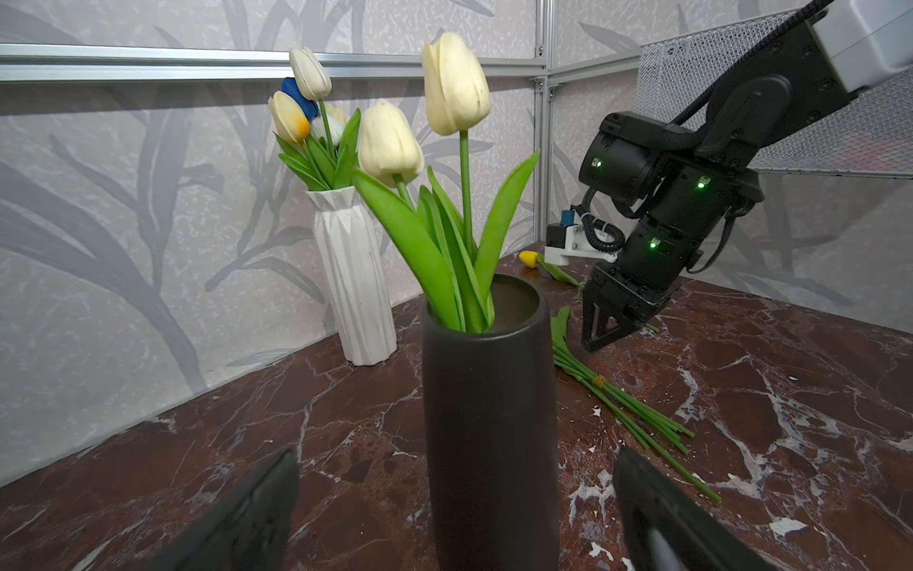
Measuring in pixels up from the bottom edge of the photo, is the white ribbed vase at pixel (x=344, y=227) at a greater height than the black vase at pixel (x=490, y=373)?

yes

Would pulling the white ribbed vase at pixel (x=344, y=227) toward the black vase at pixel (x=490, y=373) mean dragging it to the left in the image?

no

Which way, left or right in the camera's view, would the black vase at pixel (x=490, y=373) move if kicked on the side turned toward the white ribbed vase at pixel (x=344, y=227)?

right

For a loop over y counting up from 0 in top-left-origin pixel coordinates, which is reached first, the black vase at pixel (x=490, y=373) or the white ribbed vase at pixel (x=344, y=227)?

the white ribbed vase

